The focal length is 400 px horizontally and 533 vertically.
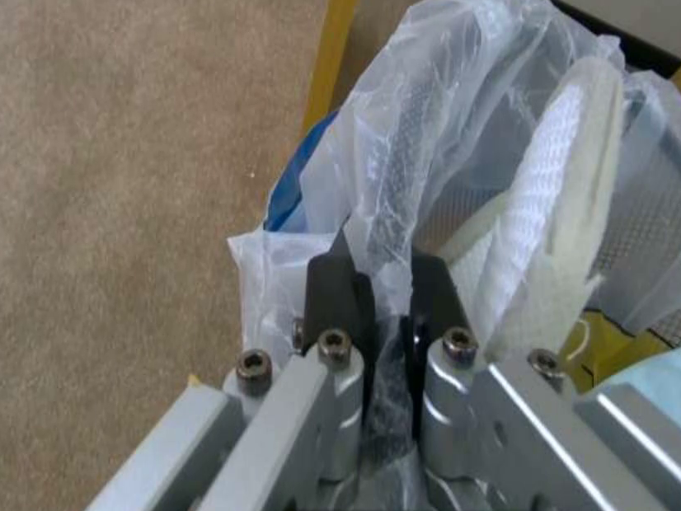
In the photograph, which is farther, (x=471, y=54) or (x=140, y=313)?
(x=140, y=313)

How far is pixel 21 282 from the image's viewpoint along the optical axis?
43.0 cm

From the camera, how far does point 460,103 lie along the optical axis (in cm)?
13.8

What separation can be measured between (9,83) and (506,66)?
25.22 inches

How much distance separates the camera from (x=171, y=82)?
23.59 inches

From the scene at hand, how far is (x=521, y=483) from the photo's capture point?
0.078m

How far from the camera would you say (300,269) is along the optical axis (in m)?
0.146

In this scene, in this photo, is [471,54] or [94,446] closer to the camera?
[471,54]

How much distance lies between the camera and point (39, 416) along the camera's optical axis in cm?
38.8

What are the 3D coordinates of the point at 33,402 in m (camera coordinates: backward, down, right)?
(-0.391, 0.110, -0.306)

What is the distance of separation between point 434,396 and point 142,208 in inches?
19.52

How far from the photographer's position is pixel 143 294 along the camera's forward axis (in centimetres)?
46.2

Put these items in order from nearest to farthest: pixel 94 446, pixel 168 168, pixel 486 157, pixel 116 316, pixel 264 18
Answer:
pixel 486 157 → pixel 94 446 → pixel 116 316 → pixel 168 168 → pixel 264 18

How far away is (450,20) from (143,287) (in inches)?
17.18

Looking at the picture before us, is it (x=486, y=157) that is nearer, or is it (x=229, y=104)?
(x=486, y=157)

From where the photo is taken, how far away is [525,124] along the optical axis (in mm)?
160

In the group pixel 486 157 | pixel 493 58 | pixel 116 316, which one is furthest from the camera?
pixel 116 316

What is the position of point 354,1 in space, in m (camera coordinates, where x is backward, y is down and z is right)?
(-0.350, -0.167, 0.012)

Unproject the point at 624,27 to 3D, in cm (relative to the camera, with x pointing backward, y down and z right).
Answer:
(-93.9, -39.9, 66.2)

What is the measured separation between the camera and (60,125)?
1.703 ft

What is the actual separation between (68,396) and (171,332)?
0.108 metres

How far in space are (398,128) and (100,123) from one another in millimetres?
552

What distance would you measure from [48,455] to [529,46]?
0.466 meters
